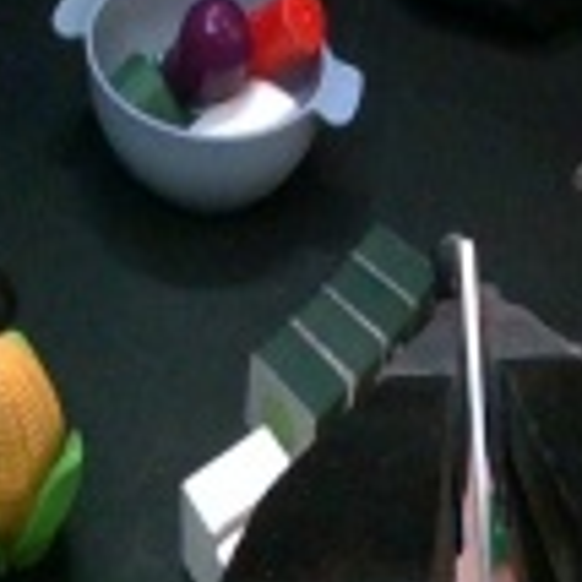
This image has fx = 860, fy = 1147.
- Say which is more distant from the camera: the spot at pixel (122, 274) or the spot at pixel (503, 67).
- the spot at pixel (503, 67)
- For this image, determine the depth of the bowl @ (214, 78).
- 433 mm
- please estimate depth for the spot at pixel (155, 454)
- 367 mm
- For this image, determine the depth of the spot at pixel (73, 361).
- 389 mm
